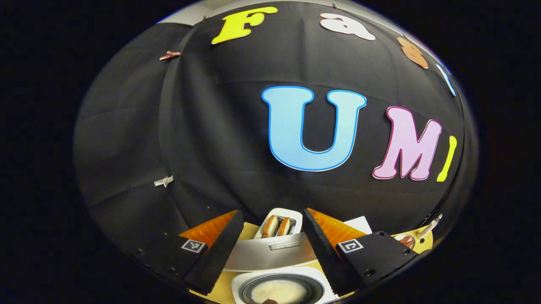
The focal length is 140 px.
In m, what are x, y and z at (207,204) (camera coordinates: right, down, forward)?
(-0.315, 0.280, 0.572)

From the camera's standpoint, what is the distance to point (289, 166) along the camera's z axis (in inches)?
17.34

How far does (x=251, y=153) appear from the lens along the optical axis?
1.519 feet

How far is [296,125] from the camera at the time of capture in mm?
402

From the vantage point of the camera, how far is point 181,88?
430 millimetres

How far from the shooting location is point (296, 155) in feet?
1.400

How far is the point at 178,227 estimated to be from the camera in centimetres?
52.0

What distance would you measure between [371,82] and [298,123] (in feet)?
1.021

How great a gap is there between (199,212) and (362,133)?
82.2cm

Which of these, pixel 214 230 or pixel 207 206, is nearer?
pixel 214 230

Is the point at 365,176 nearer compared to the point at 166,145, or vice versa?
the point at 365,176

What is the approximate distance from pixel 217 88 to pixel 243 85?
10.8 centimetres

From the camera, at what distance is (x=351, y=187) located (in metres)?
0.405

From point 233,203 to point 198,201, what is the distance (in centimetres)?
20.2

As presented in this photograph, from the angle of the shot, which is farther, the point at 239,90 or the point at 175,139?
the point at 175,139

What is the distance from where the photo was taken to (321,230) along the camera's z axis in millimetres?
99

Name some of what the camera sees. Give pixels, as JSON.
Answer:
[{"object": "toaster", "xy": [279, 226]}, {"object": "inner pot", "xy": [277, 291]}, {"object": "white rice cooker", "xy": [270, 253]}]

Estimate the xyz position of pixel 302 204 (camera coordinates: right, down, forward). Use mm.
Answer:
(120, 212, 473)
